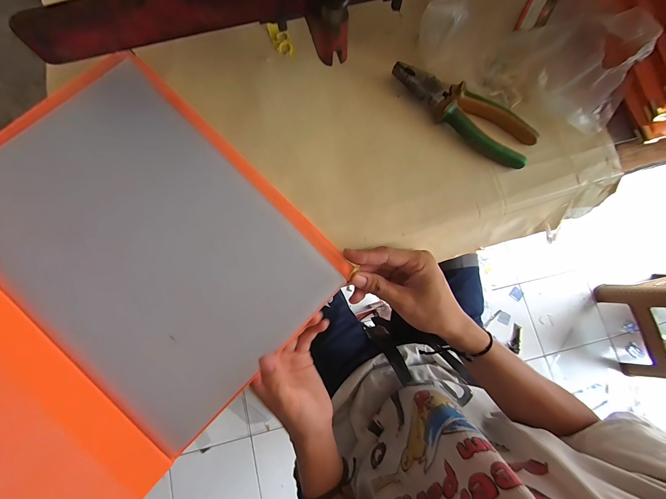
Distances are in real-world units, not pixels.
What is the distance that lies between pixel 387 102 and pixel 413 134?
0.05 metres

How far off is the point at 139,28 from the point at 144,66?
7.0 cm

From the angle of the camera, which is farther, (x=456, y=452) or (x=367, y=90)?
(x=367, y=90)

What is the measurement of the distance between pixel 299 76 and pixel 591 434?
1.622 ft

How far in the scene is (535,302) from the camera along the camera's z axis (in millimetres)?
1176

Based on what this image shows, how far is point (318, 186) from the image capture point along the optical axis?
30.0 cm

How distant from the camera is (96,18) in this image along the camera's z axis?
23.3 cm

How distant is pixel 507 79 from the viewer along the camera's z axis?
326mm

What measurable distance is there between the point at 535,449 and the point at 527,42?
40.5 cm

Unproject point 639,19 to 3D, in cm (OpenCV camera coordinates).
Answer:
(27.1, -20.3, 24.8)

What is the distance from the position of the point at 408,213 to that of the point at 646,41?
10.10 inches

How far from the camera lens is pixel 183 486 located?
1010 mm

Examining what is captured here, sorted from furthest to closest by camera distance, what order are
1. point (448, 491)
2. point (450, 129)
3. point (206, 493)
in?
point (206, 493) → point (450, 129) → point (448, 491)

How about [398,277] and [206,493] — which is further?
[206,493]

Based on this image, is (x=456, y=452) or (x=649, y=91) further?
(x=649, y=91)

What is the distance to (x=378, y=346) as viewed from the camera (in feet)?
1.60

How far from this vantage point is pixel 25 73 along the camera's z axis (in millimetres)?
331

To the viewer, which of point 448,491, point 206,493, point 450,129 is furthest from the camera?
point 206,493

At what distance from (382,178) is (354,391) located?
1.106 ft

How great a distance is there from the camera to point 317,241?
28.2 centimetres

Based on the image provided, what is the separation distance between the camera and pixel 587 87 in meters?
0.28

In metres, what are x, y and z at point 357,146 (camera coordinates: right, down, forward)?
(0.027, -0.114, 0.311)

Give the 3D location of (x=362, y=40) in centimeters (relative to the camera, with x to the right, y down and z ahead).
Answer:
(3.5, -25.0, 33.7)
